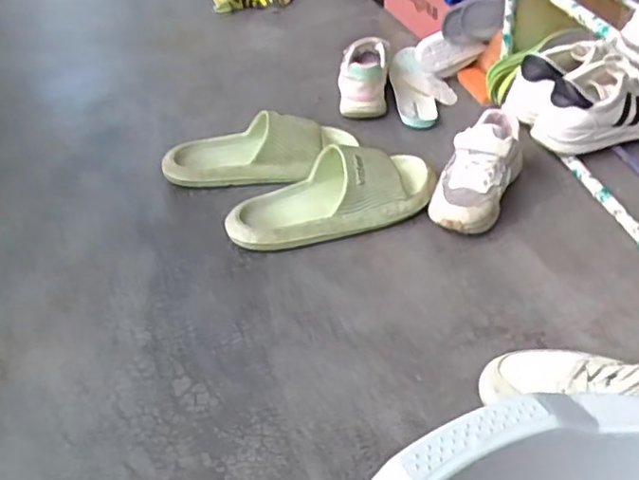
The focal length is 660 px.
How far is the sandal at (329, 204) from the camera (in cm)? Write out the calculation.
Opposite edges: (223, 224), (433, 171)
Actual size parallel to the image plane: about 26.4 cm
Apparent size = sqrt((433 - 223)^2 + (224 - 171)^2) = 217 px
Depth = focal length * actual size / apparent size = 660 * 26.4 / 217 = 80.3 cm
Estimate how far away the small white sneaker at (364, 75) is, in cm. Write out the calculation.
Opposite edges: (365, 37), (362, 118)
Actual size parallel to the image plane: about 12.5 cm
Apparent size = sqrt((365 - 362)^2 + (118 - 37)^2) = 81 px
Depth = focal length * actual size / apparent size = 660 * 12.5 / 81 = 101.9 cm
